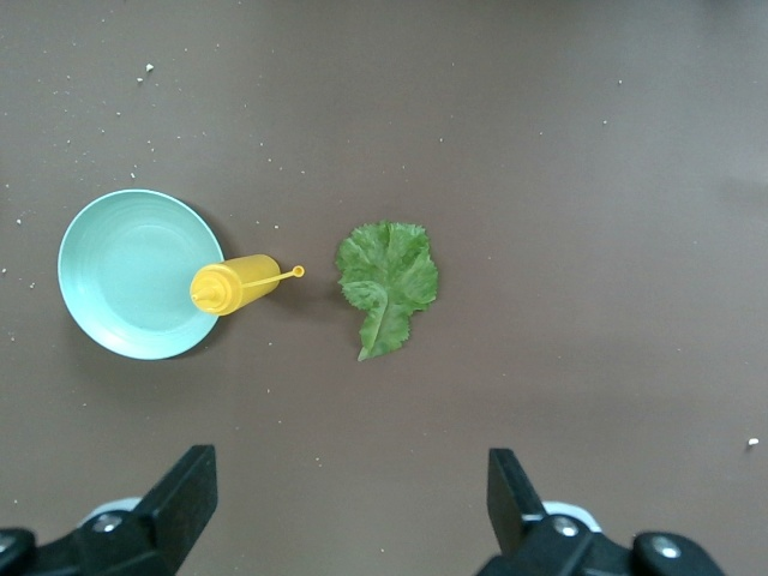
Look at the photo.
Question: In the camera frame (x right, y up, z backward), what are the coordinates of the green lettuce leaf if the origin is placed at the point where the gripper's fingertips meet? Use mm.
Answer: (9, 90, -379)

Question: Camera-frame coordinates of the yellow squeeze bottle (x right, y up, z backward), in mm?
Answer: (-137, 4, -406)

